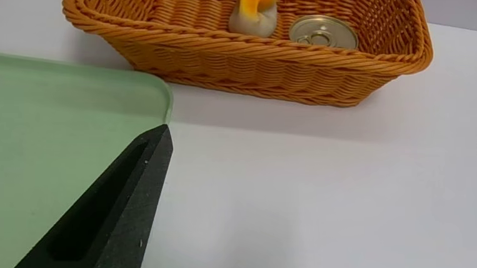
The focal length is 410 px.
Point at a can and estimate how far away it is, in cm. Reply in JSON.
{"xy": [318, 29], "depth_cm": 39.2}
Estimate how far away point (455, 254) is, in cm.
32.8
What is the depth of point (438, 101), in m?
0.439
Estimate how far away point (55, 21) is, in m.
0.412
